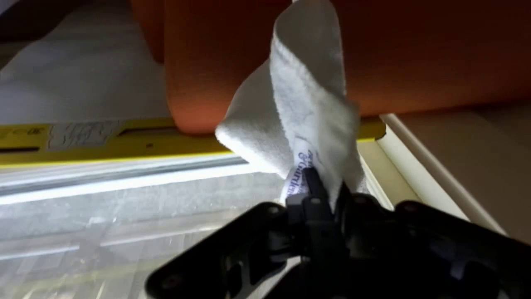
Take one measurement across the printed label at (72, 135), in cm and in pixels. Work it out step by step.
Physical size ≈ 8.2 cm
Endpoints: (48, 137), (115, 133)
Size in the image = sqrt((115 - 48)^2 + (137 - 133)^2) = 67 px
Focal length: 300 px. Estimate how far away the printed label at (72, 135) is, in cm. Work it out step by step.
Depth = focal length * physical size / size in the image = 300 * 8.2 / 67 = 36.7 cm
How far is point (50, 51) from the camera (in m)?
0.601
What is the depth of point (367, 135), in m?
0.462
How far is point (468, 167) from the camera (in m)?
0.363
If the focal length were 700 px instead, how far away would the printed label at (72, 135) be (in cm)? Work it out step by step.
Depth = focal length * physical size / size in the image = 700 * 8.2 / 67 = 85.7 cm
